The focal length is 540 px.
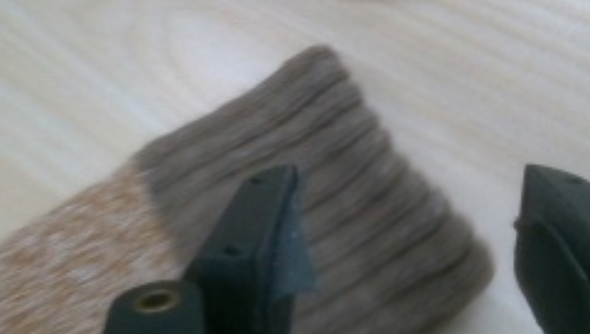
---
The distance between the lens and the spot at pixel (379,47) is 168mm.
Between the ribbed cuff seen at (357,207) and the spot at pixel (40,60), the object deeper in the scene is the spot at pixel (40,60).
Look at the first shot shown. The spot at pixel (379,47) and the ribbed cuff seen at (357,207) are 55mm apart.
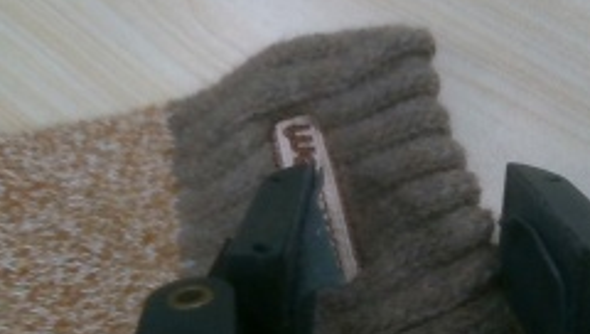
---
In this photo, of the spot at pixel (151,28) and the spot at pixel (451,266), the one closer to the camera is the spot at pixel (451,266).
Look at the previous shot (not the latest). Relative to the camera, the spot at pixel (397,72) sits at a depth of 164mm.
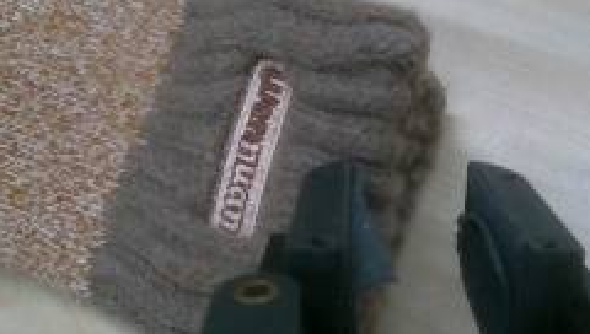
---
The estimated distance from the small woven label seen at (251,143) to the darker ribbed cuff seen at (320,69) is 22mm.
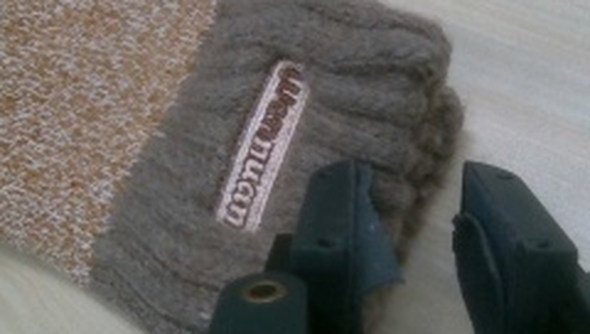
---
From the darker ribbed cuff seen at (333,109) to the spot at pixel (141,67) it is 68mm.
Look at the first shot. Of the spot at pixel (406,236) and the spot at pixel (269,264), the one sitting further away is the spot at pixel (406,236).
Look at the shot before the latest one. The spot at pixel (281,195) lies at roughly 110mm from the camera.
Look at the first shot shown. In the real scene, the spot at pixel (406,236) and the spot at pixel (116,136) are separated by 96mm, point to point.
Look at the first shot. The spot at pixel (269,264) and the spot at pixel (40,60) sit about 148mm from each other.
